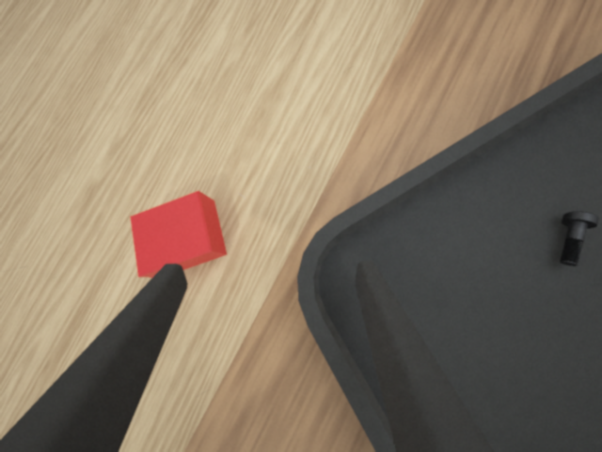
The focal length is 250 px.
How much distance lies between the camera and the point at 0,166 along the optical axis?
0.198 metres

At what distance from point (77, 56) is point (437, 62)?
0.286 metres

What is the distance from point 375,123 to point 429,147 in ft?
0.113

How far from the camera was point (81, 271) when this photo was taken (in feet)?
0.540

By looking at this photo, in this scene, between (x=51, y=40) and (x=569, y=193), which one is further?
(x=51, y=40)

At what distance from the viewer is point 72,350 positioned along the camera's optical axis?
15.3cm

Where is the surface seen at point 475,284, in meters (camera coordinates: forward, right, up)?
(0.122, 0.086, -0.029)

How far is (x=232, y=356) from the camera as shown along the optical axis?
13.7 centimetres

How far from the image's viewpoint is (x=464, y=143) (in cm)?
11.3

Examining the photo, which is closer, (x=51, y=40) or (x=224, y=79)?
(x=224, y=79)

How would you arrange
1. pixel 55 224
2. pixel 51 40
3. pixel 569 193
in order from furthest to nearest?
pixel 51 40 → pixel 55 224 → pixel 569 193

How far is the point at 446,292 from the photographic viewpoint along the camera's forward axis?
12.3 centimetres

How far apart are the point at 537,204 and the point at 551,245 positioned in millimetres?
21

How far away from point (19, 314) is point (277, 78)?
23.6 centimetres

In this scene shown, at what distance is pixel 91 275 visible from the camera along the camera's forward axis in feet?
0.534

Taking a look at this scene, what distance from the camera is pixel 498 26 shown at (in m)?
0.153

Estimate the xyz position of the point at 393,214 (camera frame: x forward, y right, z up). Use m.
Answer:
(0.136, 0.051, 0.006)
